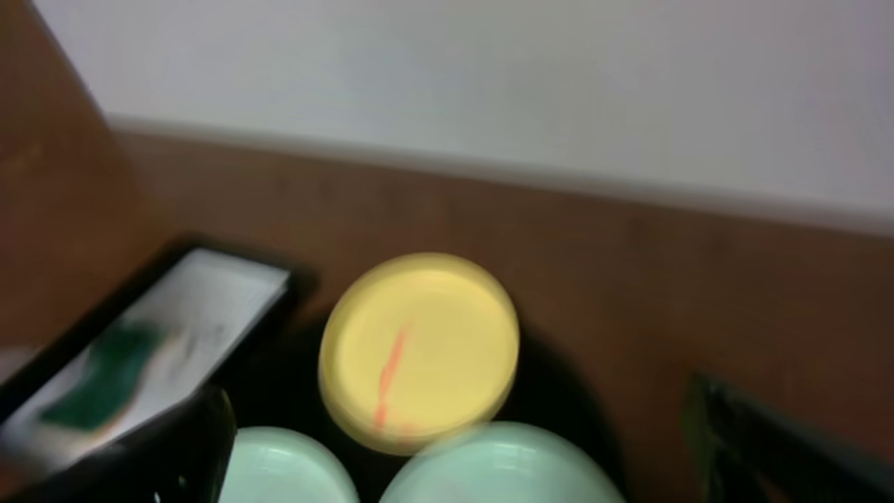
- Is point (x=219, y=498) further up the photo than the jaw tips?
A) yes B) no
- B
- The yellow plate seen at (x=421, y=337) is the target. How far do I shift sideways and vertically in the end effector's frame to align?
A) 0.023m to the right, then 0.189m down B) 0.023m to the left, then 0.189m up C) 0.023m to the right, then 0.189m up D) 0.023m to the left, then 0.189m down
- D
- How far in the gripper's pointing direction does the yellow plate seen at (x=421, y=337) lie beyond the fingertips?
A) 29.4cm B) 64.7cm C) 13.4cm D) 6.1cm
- A
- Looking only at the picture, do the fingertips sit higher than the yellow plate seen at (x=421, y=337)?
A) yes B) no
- B
